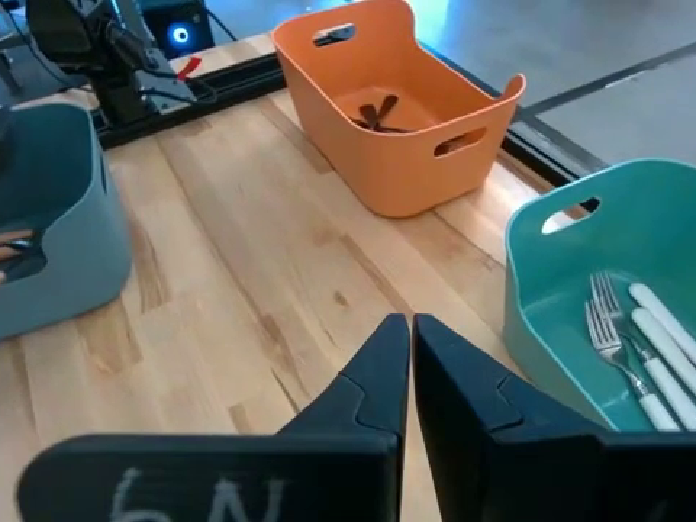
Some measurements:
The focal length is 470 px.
In terms of distance from the camera, does pixel x=503, y=380 exceed pixel x=673, y=377?
Options: Yes | No
Answer:
No
What's the range from the camera to pixel x=324, y=311?
Options: 60.9 cm | 42.9 cm
Answer:
42.9 cm
What distance is pixel x=647, y=112 from the camera at?
Options: 204.0 cm | 115.3 cm
Answer:
204.0 cm
Give me the range from the camera to pixel x=208, y=290.
Options: 7.2 cm | 24.5 cm | 45.4 cm | 13.3 cm
Answer:
45.4 cm
Do you think pixel x=50, y=337 or pixel x=479, y=179 is closer to the camera?
Options: pixel x=479, y=179 | pixel x=50, y=337
Answer:
pixel x=50, y=337
